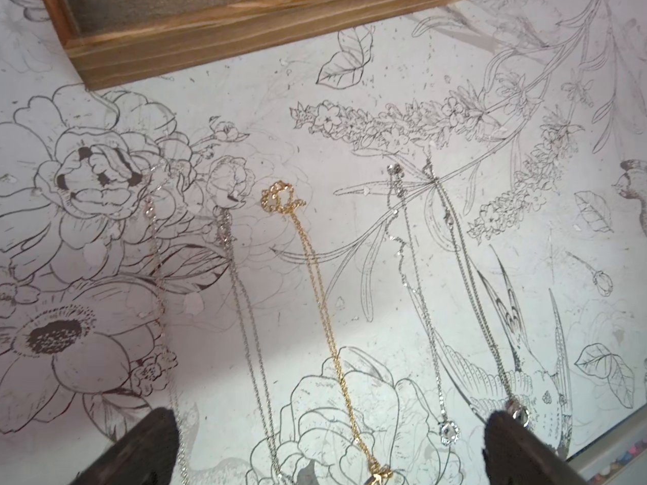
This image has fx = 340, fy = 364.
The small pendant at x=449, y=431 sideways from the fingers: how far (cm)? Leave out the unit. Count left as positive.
-7.8
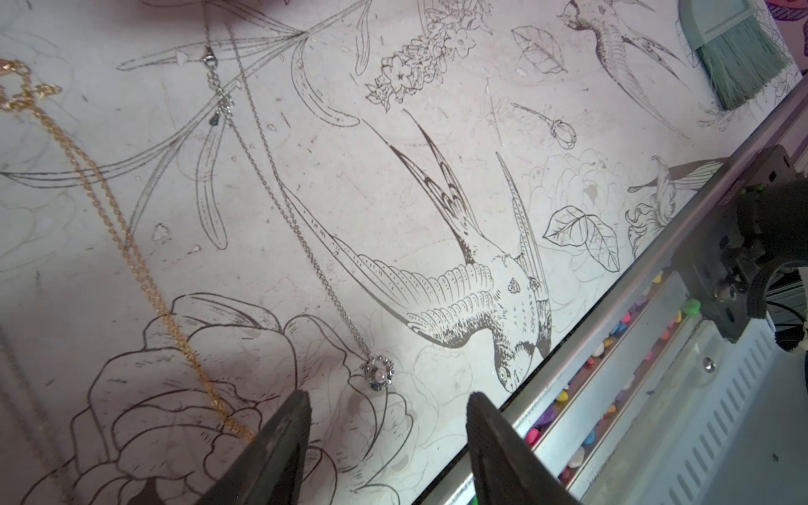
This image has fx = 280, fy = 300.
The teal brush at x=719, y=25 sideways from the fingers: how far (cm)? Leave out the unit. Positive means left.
-31.0
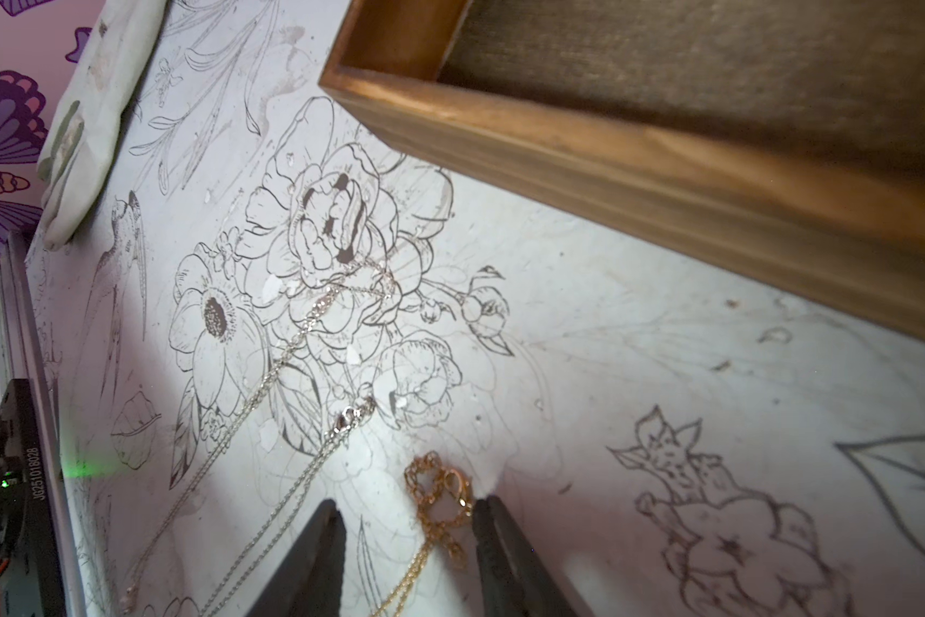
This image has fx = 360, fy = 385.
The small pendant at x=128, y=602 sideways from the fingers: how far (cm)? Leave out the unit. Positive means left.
14.6
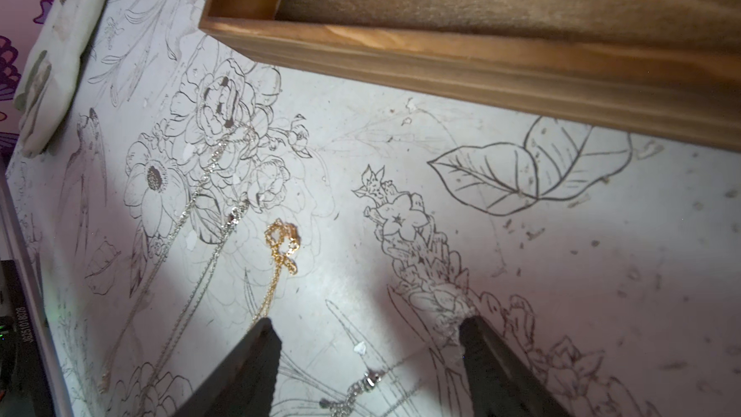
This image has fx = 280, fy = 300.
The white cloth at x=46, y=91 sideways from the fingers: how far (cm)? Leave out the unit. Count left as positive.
34.8
